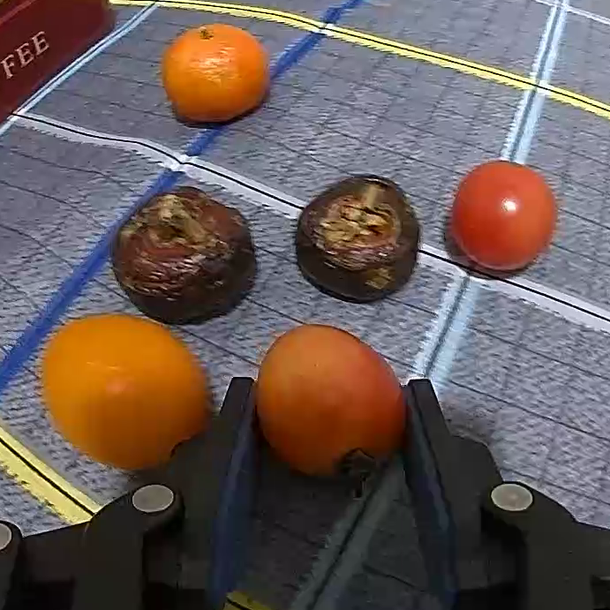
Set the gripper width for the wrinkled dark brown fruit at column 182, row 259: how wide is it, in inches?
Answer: About 1.5 in
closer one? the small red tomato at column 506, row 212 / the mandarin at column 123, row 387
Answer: The mandarin
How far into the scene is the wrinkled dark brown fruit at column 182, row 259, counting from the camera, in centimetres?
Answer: About 13.3 cm
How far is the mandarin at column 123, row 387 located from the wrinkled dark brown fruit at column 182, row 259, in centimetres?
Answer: About 4.0 cm
